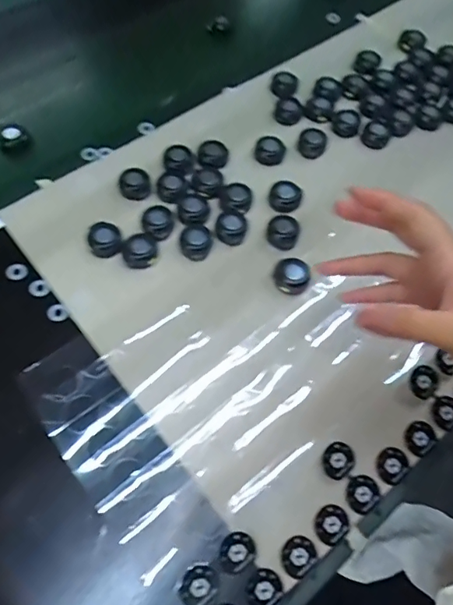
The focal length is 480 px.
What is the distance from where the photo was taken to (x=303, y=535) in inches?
12.11

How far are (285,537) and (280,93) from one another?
0.410 metres

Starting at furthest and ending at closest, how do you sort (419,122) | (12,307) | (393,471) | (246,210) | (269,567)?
1. (419,122)
2. (246,210)
3. (12,307)
4. (393,471)
5. (269,567)

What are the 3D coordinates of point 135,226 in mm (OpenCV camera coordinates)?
(-77, -64, 408)

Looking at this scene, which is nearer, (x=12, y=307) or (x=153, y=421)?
(x=153, y=421)

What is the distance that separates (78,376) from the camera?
34.7cm

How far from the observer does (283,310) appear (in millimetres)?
384

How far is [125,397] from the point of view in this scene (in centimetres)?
34.9

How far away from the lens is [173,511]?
313 mm

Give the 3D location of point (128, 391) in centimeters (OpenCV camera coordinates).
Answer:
(-7.2, 6.5, 35.1)

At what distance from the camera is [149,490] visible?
318mm

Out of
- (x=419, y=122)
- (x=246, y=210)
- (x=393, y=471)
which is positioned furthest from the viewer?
(x=419, y=122)

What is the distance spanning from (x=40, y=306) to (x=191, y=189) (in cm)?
16.4

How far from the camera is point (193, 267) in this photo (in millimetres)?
402

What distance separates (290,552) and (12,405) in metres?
0.214

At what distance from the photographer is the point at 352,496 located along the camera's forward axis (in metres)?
0.320

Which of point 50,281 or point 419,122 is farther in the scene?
point 419,122

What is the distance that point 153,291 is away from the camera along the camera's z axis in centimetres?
38.9

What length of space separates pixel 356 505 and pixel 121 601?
15.8 cm

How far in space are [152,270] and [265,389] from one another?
134 mm

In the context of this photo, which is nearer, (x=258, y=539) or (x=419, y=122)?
(x=258, y=539)

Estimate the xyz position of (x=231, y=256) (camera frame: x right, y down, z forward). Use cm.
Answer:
(0.4, -3.9, 40.9)

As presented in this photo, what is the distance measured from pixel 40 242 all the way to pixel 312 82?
31.3 cm
